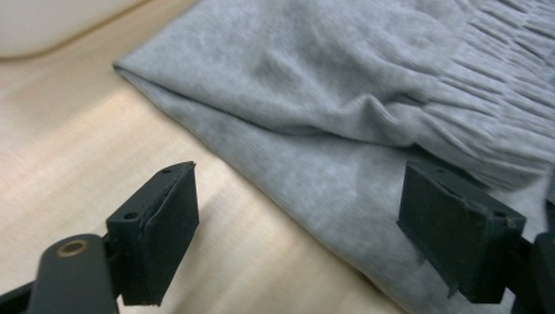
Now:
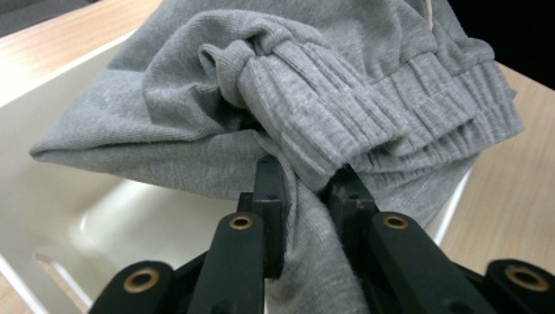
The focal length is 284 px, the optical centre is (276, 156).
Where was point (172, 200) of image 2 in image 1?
out of view
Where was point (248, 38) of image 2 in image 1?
out of view
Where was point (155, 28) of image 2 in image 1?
out of view
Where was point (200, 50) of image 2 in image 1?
out of view
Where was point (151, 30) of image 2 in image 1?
out of view
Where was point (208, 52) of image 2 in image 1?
out of view
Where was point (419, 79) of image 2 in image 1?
out of view
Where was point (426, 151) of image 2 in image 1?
out of view
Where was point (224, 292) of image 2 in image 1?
on the gripper
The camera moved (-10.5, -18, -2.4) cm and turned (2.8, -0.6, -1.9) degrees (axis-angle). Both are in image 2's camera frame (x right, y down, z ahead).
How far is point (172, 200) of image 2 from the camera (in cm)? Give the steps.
In image 1: out of view, so can't triangulate
Depth by eye ~ 21.2 cm
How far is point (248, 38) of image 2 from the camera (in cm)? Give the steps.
In image 1: out of view, so can't triangulate
Depth by eye ~ 9.8 cm
